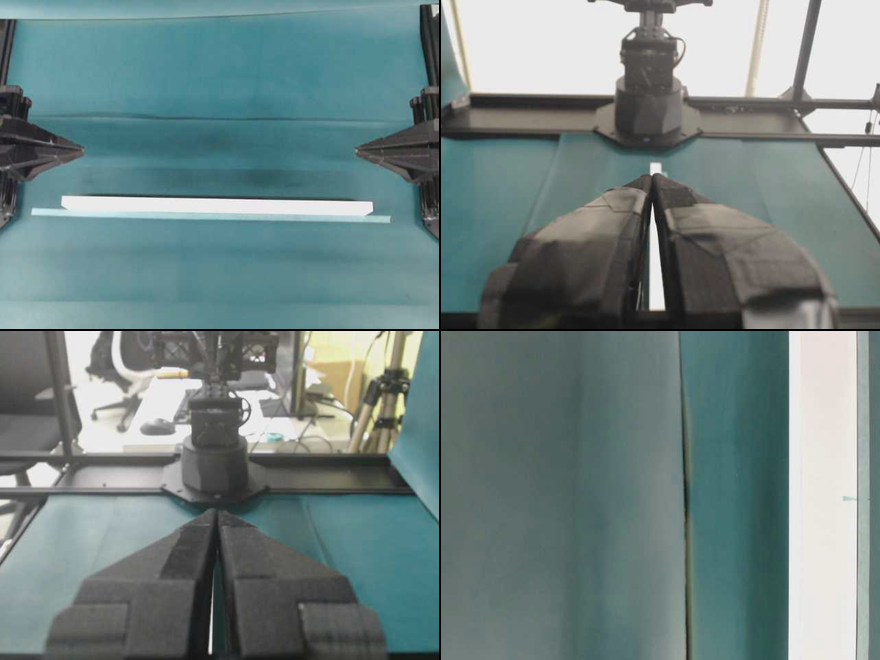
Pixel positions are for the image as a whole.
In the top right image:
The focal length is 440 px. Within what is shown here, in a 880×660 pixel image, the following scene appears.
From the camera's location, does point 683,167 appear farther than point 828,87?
No

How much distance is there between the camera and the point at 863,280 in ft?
1.535

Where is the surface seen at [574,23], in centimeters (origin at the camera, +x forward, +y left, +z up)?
(142.0, 25.4, 45.0)

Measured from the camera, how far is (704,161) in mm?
685

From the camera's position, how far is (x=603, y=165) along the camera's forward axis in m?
0.658

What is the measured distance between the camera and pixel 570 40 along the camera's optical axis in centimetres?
144.9

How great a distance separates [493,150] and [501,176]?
3.64 inches

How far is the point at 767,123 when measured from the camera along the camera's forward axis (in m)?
0.842

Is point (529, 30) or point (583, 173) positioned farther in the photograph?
point (529, 30)

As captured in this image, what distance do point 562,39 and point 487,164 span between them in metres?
0.870

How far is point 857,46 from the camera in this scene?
56.34 inches

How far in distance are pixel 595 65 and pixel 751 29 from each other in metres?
0.550

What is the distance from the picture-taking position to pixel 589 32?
143.4 centimetres

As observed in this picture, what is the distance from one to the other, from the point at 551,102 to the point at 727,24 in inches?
32.46

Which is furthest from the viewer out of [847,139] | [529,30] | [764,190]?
[529,30]

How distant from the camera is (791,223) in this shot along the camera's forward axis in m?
0.557

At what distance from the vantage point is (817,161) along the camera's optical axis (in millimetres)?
710

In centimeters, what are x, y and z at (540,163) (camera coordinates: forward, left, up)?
(68.7, 17.7, -0.3)

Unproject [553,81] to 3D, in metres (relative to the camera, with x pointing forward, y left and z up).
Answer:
(1.523, 0.345, 0.282)

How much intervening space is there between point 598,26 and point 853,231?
1.112 meters

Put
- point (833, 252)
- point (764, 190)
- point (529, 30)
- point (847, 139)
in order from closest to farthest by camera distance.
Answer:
1. point (833, 252)
2. point (764, 190)
3. point (847, 139)
4. point (529, 30)

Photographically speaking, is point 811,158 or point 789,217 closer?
point 789,217

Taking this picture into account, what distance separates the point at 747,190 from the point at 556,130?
1.173ft
